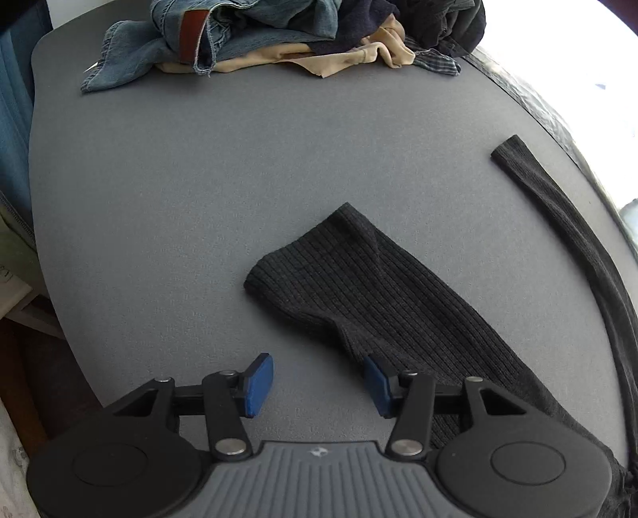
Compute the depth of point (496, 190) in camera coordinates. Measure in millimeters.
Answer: It's about 283 mm away.
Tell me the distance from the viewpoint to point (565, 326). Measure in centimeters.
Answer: It's 23.9 cm away.
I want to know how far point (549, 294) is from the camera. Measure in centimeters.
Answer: Roughly 24.8 cm from the viewpoint.
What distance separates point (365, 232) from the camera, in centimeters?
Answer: Roughly 21.6 cm from the viewpoint.
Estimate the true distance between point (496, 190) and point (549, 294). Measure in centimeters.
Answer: About 13.1 cm apart.
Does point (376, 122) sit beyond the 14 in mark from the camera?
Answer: No.
